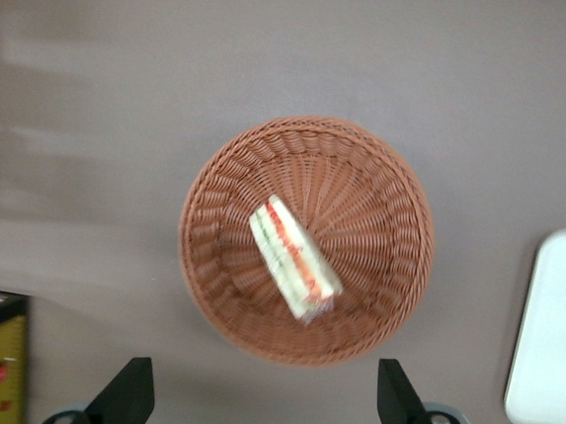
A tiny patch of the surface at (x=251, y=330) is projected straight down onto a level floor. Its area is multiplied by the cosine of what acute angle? about 56°
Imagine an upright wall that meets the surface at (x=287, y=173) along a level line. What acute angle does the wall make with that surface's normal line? about 5°
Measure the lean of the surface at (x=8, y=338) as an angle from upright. about 3°
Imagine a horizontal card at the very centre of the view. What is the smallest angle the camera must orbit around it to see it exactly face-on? about 7°
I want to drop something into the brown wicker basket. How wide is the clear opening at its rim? about 10.8 inches
